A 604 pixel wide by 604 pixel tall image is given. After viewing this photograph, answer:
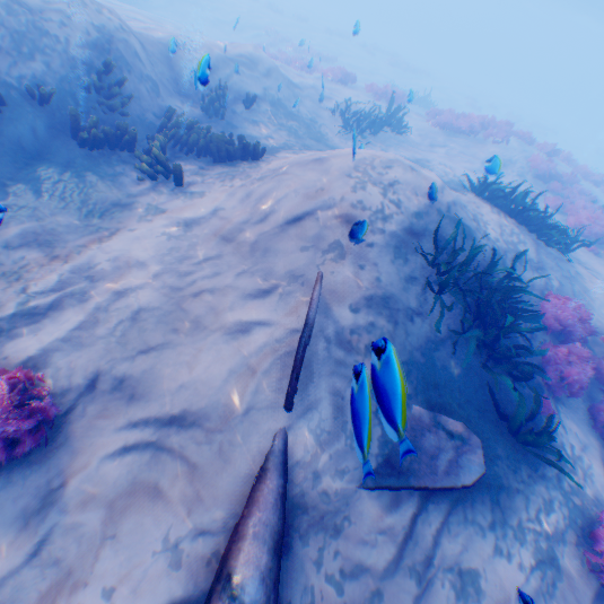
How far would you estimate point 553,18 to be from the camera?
232 ft

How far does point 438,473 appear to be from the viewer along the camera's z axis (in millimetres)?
4751

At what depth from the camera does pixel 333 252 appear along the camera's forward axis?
5.90m

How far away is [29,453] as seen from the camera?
4.06 m

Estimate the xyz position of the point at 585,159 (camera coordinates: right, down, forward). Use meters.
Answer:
(31.02, -15.70, 39.36)

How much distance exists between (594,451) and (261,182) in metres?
7.75

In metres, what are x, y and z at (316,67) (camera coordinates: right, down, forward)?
(1.01, -16.40, 24.32)

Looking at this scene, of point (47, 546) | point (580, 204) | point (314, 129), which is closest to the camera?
point (47, 546)

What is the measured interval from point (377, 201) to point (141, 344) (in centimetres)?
462

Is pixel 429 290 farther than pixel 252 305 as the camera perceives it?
Yes

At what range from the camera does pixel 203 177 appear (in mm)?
8036

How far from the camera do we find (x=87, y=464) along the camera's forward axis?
4.08 metres

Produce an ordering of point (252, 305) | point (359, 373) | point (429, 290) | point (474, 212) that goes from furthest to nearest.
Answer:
point (474, 212) > point (429, 290) > point (252, 305) > point (359, 373)

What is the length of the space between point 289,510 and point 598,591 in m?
4.49

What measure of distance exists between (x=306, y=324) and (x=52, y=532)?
133 inches

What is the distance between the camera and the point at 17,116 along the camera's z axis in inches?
276

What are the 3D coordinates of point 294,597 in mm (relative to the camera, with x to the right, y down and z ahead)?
(-89, 3118, 4003)

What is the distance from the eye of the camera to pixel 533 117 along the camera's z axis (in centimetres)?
5028

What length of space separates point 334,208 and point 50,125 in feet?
20.8

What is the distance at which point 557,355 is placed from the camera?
7044 millimetres

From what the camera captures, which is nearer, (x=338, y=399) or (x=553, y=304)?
(x=338, y=399)

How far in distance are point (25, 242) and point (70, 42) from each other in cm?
523

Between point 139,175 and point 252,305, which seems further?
point 139,175
